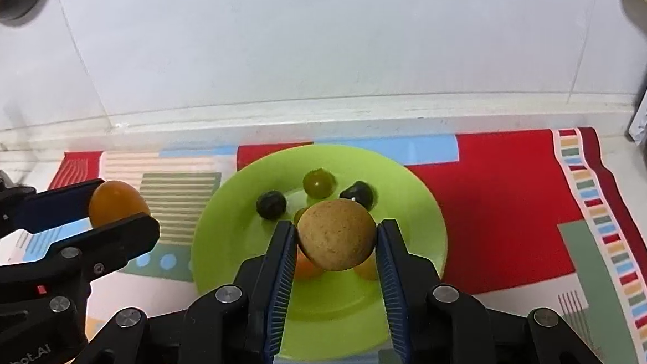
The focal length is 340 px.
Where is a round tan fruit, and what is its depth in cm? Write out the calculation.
Position in the image: (336, 235)
Endpoints: (298, 241), (376, 228)
Span in pixels = sqrt((376 - 298)**2 + (241 - 228)**2) = 79 px
Real span ~ 2.6 cm
Depth = focal length * real span / span in pixels = 340 * 2.6 / 79 = 11.2 cm
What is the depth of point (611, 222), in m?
0.26
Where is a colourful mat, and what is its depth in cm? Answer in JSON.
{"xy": [524, 200], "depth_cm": 30.0}
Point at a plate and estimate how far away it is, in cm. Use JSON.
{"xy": [419, 216], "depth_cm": 28.3}
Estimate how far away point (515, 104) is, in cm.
34.5
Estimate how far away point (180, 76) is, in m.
0.34
